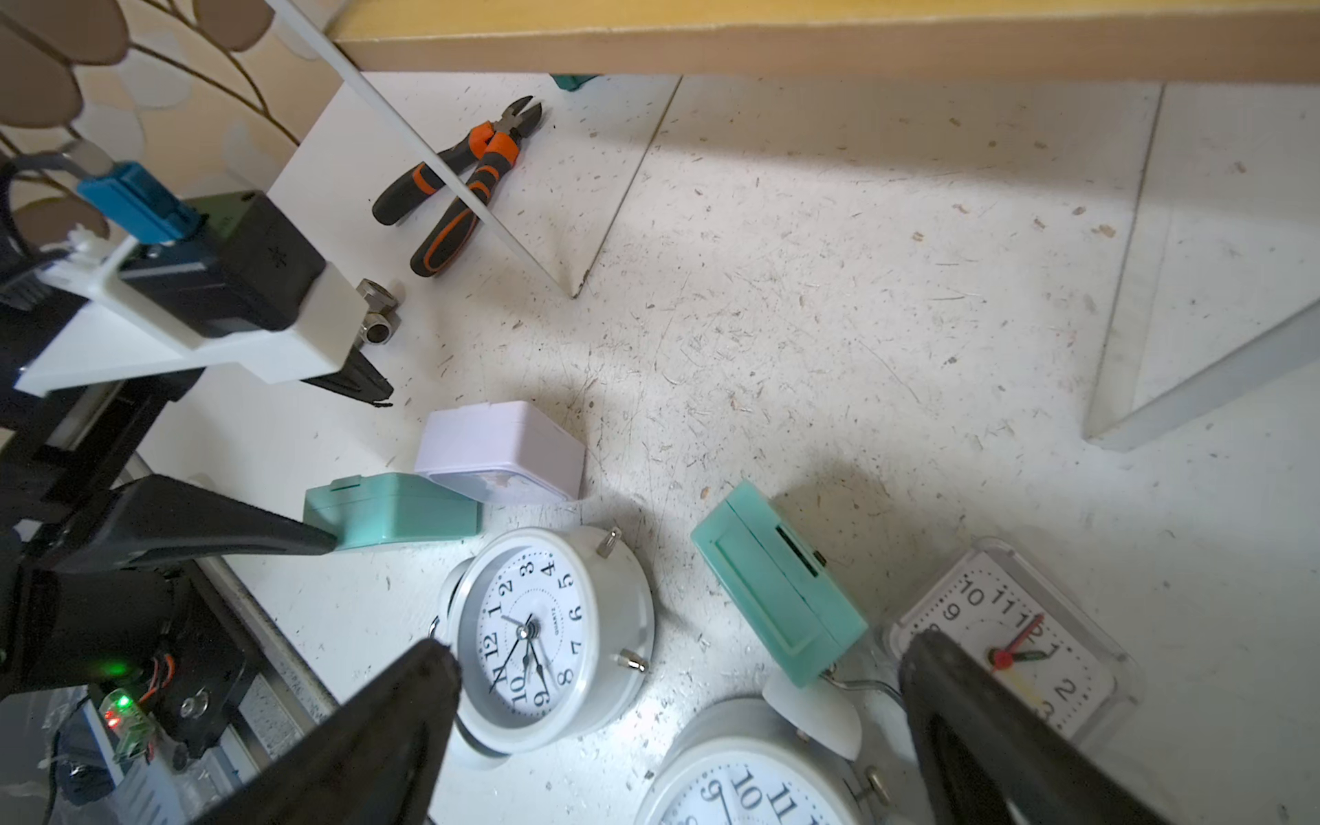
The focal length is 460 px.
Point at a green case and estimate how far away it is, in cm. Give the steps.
Pixel: (790, 599)
Edge pixels: (739, 608), (817, 553)
Apparent size = √((817 - 739)² + (608 - 553)²) = 95 px
Actual size ≈ 3.3 cm
Distance = focal length × actual size / apparent size = 460 × 3.3 / 95 = 16.0 cm
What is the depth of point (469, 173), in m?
0.373
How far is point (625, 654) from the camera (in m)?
0.194
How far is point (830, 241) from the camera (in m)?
0.260
